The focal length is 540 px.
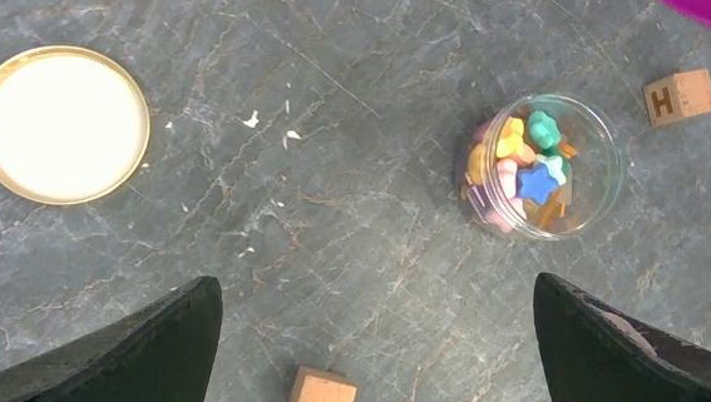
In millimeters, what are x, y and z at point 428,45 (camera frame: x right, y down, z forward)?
(47, -100, 351)

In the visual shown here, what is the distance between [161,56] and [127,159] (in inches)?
2.47

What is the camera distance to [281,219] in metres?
0.322

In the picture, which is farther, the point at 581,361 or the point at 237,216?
the point at 237,216

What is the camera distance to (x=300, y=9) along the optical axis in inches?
13.27

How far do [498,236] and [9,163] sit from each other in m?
0.283

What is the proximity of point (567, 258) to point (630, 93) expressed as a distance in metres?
0.129

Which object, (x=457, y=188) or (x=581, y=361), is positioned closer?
(x=581, y=361)

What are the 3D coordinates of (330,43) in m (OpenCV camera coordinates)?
(-0.015, -0.097, 0.339)

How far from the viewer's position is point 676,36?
0.390 meters

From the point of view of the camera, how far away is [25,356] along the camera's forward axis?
0.949 feet

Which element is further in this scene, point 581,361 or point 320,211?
point 320,211

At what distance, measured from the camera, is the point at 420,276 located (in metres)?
0.335

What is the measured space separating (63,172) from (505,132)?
0.794 feet

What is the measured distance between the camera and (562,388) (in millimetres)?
121

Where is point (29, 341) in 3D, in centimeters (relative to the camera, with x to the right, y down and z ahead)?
(-17.2, 7.4, 29.0)

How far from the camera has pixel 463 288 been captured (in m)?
0.339

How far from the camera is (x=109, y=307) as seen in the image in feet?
0.984

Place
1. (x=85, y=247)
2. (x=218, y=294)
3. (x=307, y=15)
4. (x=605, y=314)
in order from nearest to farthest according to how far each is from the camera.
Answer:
(x=605, y=314) → (x=218, y=294) → (x=85, y=247) → (x=307, y=15)

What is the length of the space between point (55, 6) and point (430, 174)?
23.4cm

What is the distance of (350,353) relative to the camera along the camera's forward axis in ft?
1.056

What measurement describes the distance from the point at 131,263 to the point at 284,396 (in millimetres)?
114

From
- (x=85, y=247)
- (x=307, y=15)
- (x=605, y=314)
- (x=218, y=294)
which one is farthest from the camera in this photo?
(x=307, y=15)
